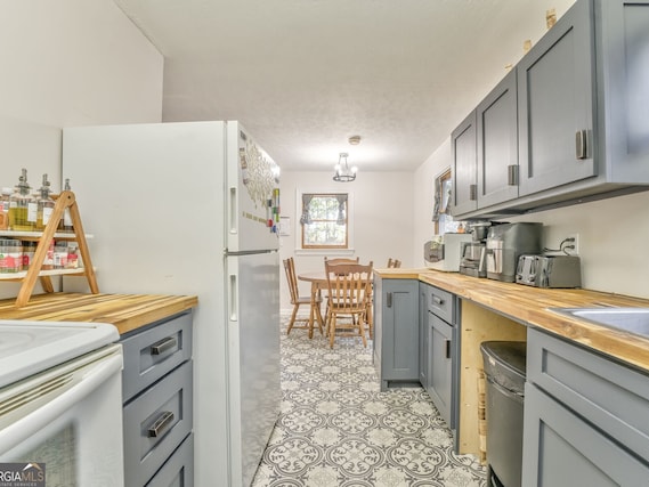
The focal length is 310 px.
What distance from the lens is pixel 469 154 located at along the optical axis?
2122 millimetres

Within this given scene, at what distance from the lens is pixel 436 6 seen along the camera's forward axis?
5.38 feet

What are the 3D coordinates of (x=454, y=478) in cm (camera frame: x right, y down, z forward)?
(63, 113, 146)

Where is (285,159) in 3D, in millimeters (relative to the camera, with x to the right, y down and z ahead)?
(-541, -1201, 4423)

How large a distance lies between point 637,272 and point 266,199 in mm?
1713

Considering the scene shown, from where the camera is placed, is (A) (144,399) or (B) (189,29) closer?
(A) (144,399)

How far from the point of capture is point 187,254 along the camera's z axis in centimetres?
131

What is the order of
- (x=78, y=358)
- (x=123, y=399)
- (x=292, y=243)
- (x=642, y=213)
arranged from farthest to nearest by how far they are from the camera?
(x=292, y=243)
(x=642, y=213)
(x=123, y=399)
(x=78, y=358)

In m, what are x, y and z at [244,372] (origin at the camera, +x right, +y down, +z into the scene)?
(-0.34, 0.56, 1.36)

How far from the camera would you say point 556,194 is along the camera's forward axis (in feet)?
4.24

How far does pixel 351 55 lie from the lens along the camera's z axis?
2066 millimetres

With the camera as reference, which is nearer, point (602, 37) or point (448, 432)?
point (602, 37)

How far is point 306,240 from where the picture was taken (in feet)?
16.7

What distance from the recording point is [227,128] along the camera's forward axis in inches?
51.2

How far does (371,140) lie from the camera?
3.61 meters

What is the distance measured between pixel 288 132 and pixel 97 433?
318 centimetres

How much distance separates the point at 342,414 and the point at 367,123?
8.57ft

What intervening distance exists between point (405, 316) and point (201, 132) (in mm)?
1821

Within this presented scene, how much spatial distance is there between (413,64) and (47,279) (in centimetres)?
241

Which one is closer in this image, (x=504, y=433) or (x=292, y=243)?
(x=504, y=433)

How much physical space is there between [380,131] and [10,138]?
9.49 ft

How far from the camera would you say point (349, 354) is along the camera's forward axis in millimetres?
3185

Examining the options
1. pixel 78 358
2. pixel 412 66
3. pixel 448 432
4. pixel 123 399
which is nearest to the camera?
pixel 78 358
